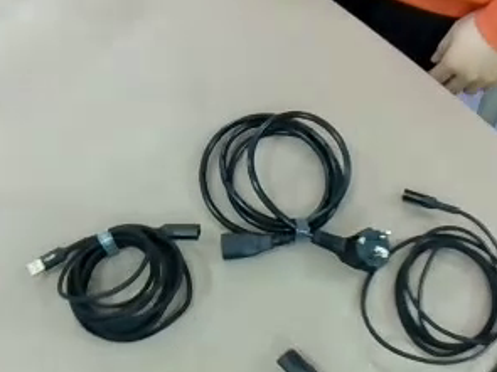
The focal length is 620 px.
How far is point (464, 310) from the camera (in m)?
0.558
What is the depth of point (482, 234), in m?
0.581
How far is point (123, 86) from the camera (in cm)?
57.9
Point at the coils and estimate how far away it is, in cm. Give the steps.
Pixel: (127, 281)
Endpoints: (58, 283), (192, 283)
Apparent size = 192 - 58 = 134 px
Physical size ~ 11.8 cm
Depth = focal length * physical size / apparent size = 620 * 11.8 / 134 = 54.6 cm
